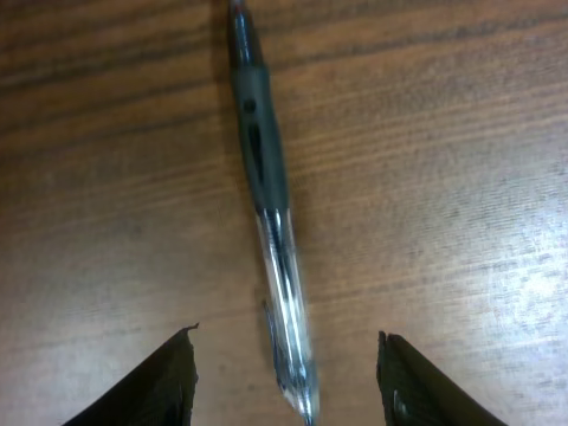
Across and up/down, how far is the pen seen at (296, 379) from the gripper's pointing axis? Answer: 0.1 in to the right, 1.5 in down
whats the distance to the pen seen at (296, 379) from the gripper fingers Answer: 1.8 in
